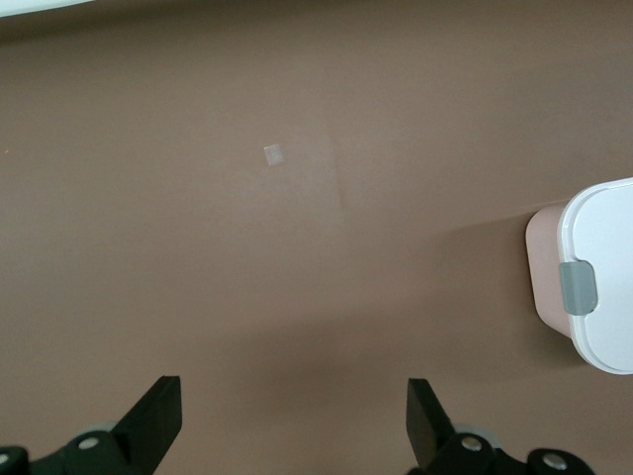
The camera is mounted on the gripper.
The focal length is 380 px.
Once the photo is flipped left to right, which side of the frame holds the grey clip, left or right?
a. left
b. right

a

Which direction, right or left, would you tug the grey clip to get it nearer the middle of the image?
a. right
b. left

b

